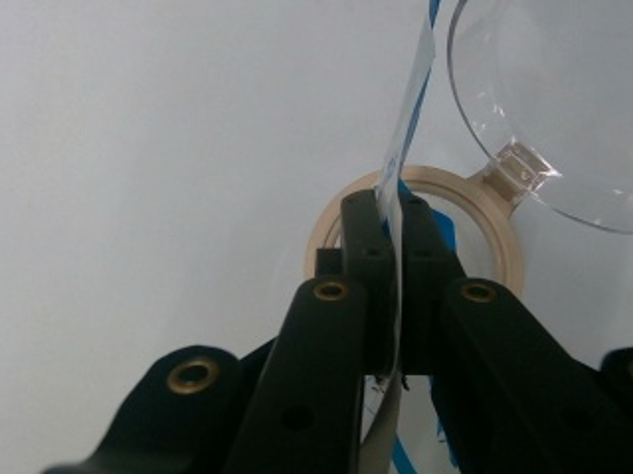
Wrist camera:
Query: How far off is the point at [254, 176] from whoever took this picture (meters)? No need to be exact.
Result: ~0.27m
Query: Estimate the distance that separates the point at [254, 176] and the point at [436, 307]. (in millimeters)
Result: ~204mm
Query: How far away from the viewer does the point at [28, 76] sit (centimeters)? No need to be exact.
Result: ~31cm
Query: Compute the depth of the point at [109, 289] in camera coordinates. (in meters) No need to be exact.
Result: ~0.28m
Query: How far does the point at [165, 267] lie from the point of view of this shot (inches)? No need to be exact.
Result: ~11in
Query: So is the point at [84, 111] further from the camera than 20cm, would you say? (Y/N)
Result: Y
